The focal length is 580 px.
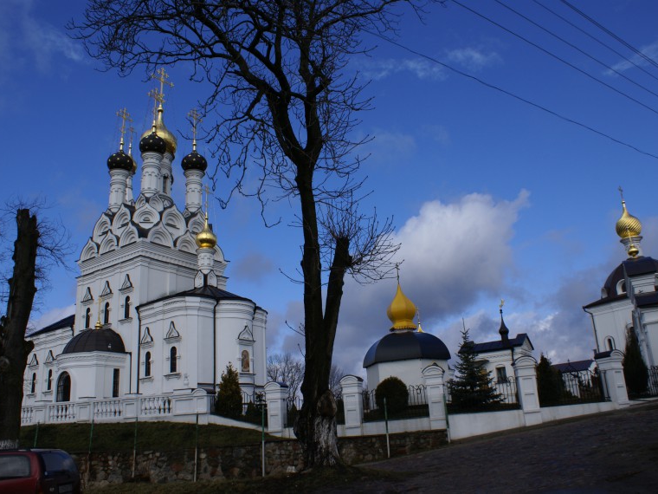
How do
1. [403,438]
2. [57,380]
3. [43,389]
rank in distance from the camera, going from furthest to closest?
1. [43,389]
2. [57,380]
3. [403,438]

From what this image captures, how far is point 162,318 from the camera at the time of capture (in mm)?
30231

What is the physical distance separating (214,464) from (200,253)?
20.1 metres

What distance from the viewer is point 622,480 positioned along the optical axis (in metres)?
6.56

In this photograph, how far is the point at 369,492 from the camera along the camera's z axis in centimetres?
740

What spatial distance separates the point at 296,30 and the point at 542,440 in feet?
28.3

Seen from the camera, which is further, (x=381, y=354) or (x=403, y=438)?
(x=381, y=354)

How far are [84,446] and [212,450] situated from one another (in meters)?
7.62

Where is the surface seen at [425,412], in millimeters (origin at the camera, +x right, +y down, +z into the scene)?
(2716, 4641, 16251)

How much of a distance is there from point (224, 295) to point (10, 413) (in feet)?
65.7

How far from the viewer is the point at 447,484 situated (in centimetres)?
796

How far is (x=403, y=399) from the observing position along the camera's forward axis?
18.5m

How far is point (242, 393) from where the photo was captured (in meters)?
26.1

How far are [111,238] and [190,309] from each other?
922cm

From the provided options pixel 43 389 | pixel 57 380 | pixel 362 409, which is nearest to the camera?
pixel 362 409

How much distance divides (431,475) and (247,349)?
21.6 m

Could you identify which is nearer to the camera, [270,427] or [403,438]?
[403,438]

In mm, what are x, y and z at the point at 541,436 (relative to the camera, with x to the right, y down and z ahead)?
(4349, 3873, 11766)

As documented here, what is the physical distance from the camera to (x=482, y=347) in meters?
33.9

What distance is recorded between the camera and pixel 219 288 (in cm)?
3554

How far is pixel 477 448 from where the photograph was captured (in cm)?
1169

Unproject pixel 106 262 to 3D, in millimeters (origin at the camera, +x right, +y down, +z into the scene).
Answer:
(-13144, 901, 34669)

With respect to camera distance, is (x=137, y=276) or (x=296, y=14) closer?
(x=296, y=14)
